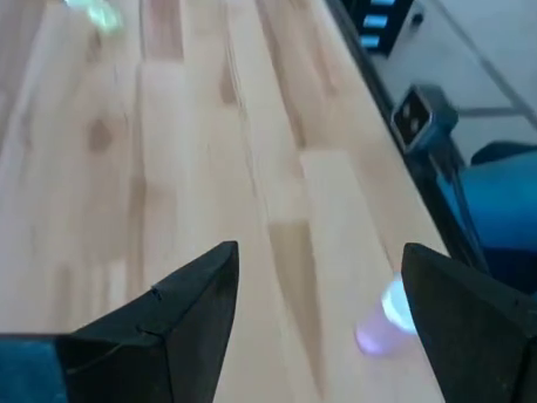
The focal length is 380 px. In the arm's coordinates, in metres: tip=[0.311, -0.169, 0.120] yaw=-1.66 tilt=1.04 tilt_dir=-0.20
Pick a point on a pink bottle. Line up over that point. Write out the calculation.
Pink bottle: pixel (387, 321)
Where the gripper would land: (269, 378)
Gap right in the image: about 0.055 m
Gap up in the image: about 0.019 m
Image right, in the arm's axes = (cos(yaw), sin(yaw)) = (cos(-1.66), sin(-1.66)) = (-0.089, -0.996)
Image up, in the arm's axes = (-sin(yaw), cos(yaw)) = (0.996, -0.089)
Move = gap right * image right + gap up * image up = 0.055 * (-0.089, -0.996) + 0.019 * (0.996, -0.089) = (0.014, -0.056) m
Goal = tip + move = (0.311, -0.169) + (0.014, -0.056) = (0.325, -0.225) m
Distance to move = sqrt(0.014^2 + (-0.056)^2) = 0.058 m
Lined up before moving (within 0.02 m)? 0.058 >= 0.02, so no
